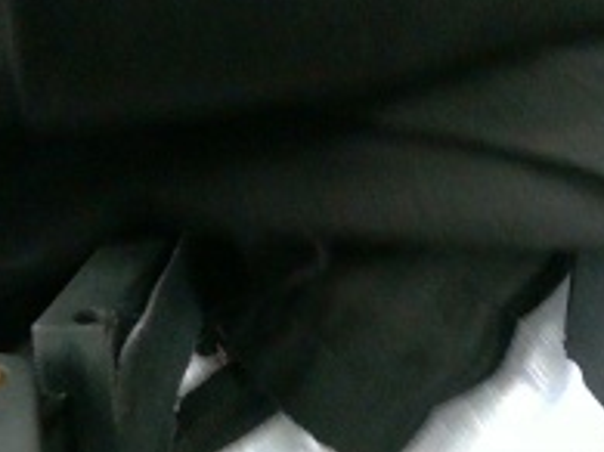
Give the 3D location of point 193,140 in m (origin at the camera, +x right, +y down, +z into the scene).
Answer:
(-0.015, -0.012, 0.097)

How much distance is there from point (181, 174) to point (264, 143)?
0.013 meters

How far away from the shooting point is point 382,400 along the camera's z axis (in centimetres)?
10.7

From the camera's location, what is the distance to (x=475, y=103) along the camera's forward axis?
0.302ft

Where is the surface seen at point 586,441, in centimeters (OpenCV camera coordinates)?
(4.9, 3.7, 11.4)

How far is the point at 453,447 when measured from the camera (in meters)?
0.119

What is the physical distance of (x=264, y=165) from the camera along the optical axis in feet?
0.314

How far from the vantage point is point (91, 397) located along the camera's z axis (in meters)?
0.073

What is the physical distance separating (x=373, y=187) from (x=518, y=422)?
55mm

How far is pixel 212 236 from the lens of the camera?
0.098m

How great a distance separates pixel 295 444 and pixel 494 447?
0.115 feet

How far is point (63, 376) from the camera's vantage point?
0.241 feet

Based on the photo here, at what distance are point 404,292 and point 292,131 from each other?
0.103 feet

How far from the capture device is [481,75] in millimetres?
92

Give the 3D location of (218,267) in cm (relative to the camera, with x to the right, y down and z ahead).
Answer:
(-1.3, 0.6, 10.5)

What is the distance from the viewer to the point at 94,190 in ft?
0.320

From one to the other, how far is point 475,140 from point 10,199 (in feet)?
0.218
